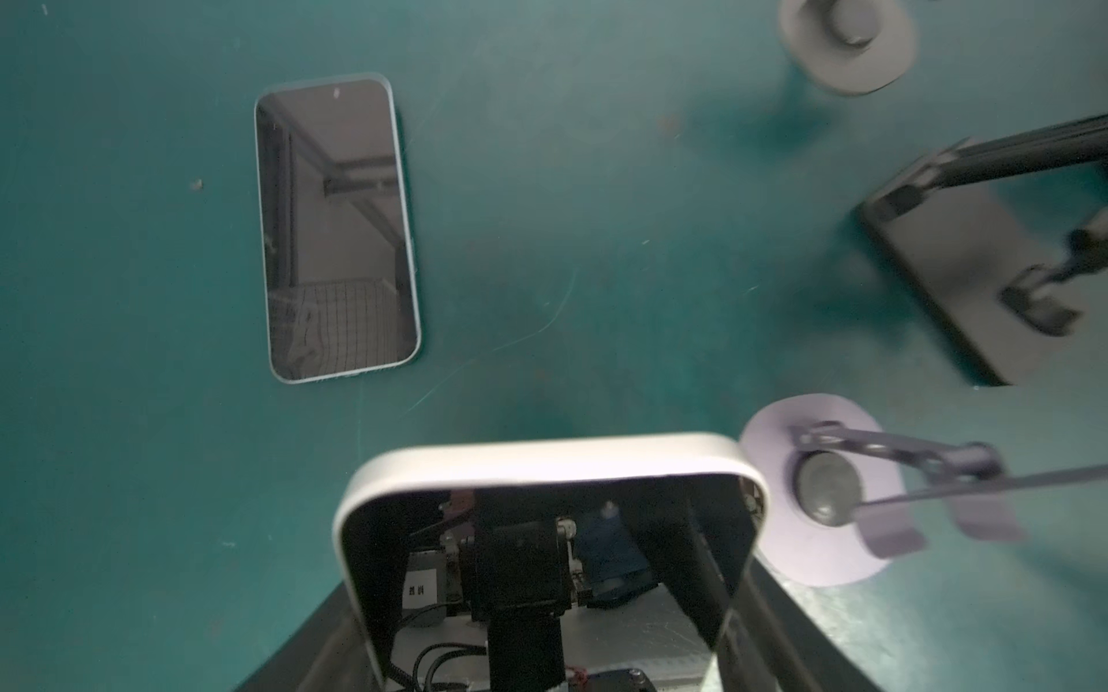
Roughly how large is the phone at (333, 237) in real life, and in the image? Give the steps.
True size ≈ 15.0 cm
Opposite edges: (318, 83), (348, 374)
Size in pixels = √((348 − 318)² + (374 − 83)²) = 293 px
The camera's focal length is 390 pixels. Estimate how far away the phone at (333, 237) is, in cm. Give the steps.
Distance from the camera = focal length × true size ÷ size in pixels = 390 × 15.0 ÷ 293 = 20.0 cm
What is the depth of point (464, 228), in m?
0.208
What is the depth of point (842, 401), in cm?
19.8
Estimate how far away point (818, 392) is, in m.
0.199
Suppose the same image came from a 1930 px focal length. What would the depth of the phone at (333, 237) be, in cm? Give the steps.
Distance from the camera = focal length × true size ÷ size in pixels = 1930 × 15.0 ÷ 293 = 98.8 cm
